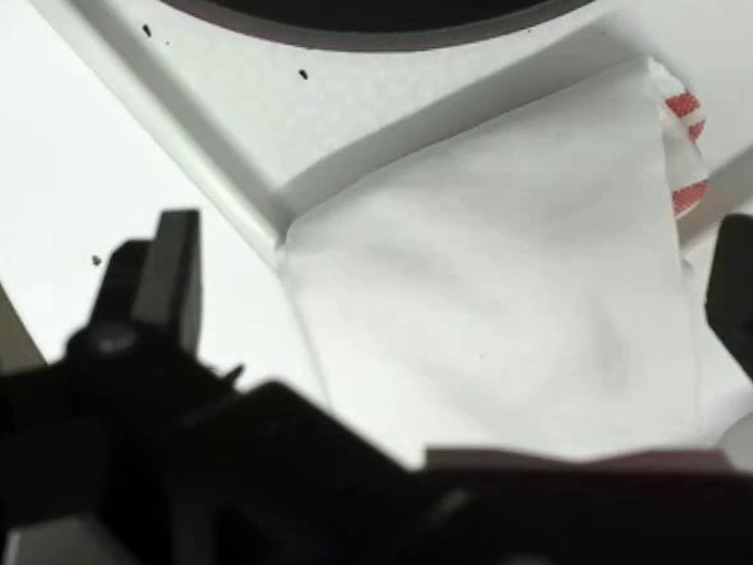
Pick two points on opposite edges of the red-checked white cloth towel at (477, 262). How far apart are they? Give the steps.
True size ≈ 16.7 cm
Opposite edges: (280, 270), (679, 255)
Size in the image = √((679 - 280)² + (270 - 255)²) = 399 px
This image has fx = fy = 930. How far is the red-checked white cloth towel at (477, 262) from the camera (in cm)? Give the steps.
Distance = focal length × true size / size in the image = 930 × 16.7 / 399 = 38.9 cm
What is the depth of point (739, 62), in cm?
37.4
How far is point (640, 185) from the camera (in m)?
0.379
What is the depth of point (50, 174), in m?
0.394
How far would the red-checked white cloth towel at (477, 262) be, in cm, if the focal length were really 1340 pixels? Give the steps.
Distance = focal length × true size / size in the image = 1340 × 16.7 / 399 = 56.1 cm
